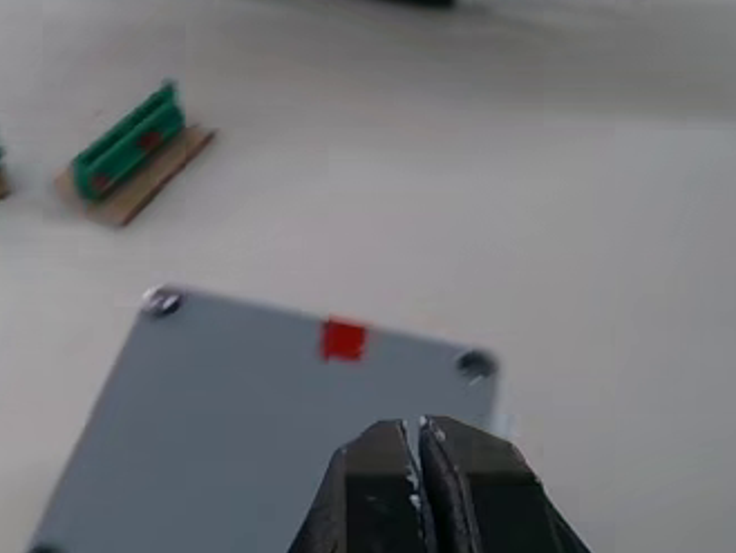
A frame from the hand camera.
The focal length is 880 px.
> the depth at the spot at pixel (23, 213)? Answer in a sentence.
As far as I can tell, the spot at pixel (23, 213) is 27.4 centimeters from the camera.
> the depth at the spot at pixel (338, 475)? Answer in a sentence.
As far as I can tell, the spot at pixel (338, 475) is 7.6 centimeters from the camera.
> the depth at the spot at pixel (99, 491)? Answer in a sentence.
As far as I can tell, the spot at pixel (99, 491) is 15.3 centimeters from the camera.
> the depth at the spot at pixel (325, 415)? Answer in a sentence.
As far as I can tell, the spot at pixel (325, 415) is 16.7 centimeters from the camera.
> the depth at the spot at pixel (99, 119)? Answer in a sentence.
As far as I can tell, the spot at pixel (99, 119) is 30.4 centimeters from the camera.
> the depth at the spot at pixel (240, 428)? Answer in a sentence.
As far as I can tell, the spot at pixel (240, 428) is 16.3 centimeters from the camera.
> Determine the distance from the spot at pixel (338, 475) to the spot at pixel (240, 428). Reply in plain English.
Straight-line distance, the spot at pixel (338, 475) to the spot at pixel (240, 428): 9.1 centimeters.
